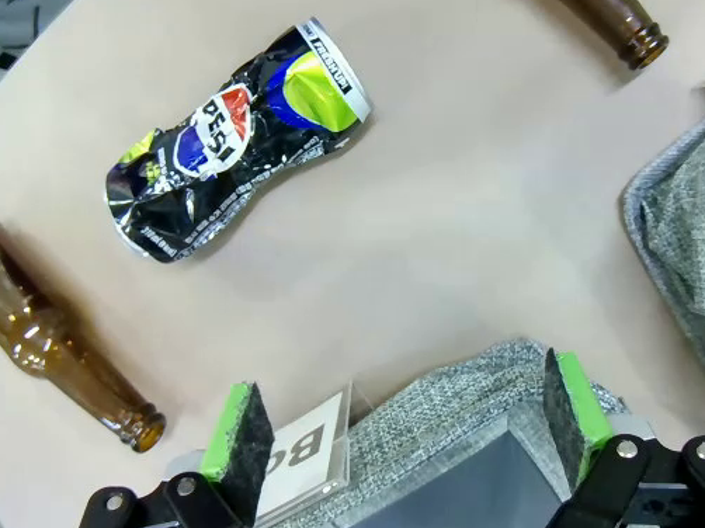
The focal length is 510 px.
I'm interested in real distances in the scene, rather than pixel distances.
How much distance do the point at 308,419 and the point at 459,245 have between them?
0.112 meters

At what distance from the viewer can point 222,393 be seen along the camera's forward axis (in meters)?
0.261

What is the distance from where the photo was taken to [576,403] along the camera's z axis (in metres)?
0.109

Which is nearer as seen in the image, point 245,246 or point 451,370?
point 451,370

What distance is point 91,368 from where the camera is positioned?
241 mm

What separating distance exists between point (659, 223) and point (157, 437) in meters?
0.263

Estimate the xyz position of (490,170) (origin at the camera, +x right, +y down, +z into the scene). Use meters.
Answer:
(0.067, -0.045, 0.237)

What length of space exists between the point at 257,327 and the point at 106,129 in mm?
161

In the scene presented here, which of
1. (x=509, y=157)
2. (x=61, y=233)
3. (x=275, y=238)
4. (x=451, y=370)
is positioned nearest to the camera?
(x=451, y=370)

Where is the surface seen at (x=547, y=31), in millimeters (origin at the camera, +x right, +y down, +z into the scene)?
(101, -122, 234)

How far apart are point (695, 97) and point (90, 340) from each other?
0.373 metres

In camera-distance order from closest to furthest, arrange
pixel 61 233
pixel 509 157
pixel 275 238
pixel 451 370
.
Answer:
pixel 451 370 → pixel 509 157 → pixel 275 238 → pixel 61 233

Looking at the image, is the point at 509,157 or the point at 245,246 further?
the point at 245,246

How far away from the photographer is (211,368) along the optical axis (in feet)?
0.863

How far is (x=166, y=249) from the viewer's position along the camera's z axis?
0.231 meters

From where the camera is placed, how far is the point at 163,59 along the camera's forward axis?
0.927 feet

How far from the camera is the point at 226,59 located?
0.893 ft

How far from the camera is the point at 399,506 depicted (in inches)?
9.01

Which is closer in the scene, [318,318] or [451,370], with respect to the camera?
[451,370]

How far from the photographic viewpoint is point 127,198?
220 millimetres

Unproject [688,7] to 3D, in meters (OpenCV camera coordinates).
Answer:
(0.188, -0.144, 0.216)

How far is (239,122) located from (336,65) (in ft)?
0.163

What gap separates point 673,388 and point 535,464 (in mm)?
79
